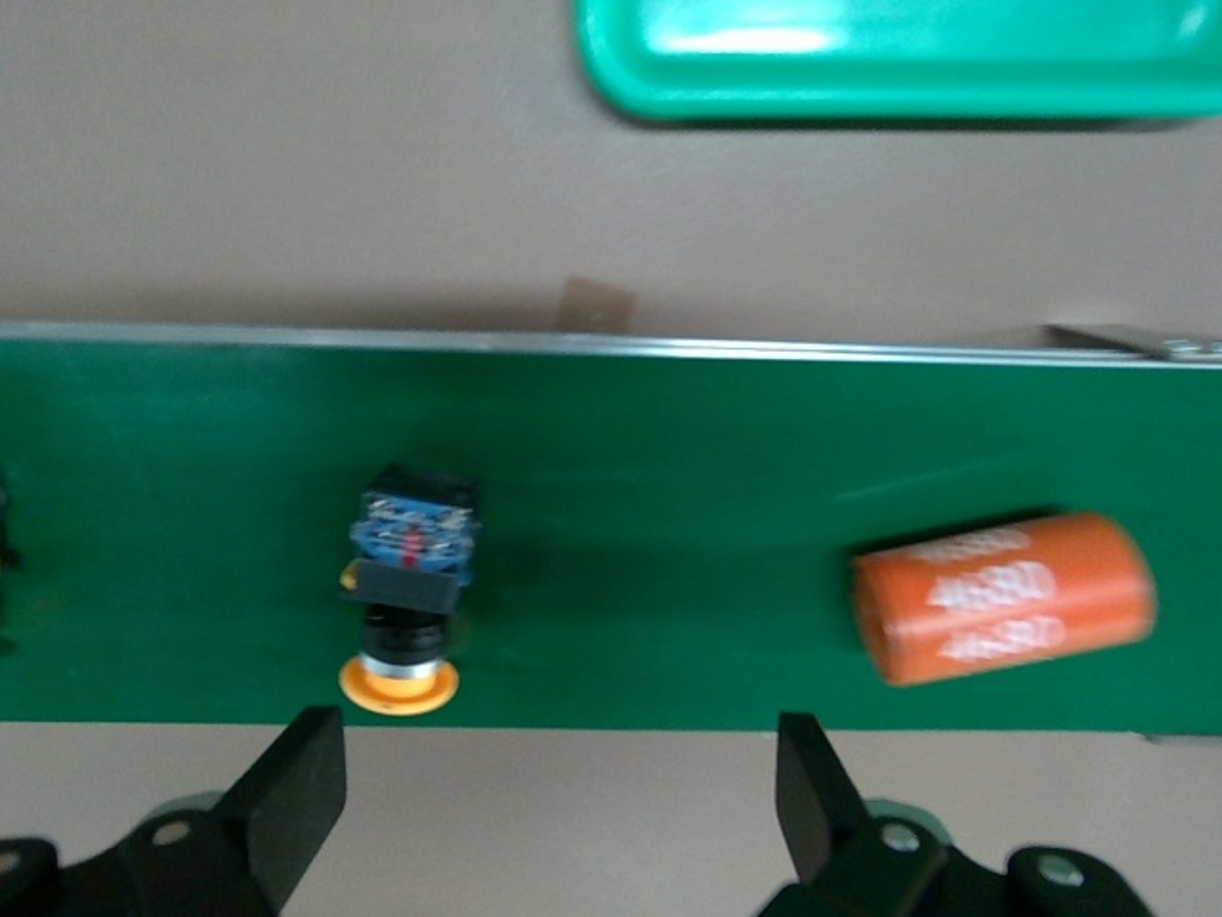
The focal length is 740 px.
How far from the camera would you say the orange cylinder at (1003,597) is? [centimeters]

24.8 centimeters

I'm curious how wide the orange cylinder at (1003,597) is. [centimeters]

4.8 centimeters

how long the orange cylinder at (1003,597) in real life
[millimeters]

97 millimeters

